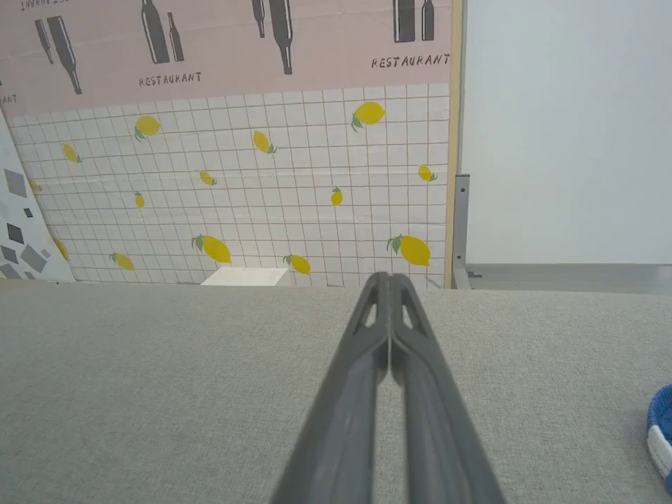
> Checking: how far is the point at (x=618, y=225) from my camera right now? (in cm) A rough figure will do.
about 90 cm
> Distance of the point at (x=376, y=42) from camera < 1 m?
yep
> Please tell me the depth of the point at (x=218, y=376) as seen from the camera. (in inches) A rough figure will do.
about 13 in
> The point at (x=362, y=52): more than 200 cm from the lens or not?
nope
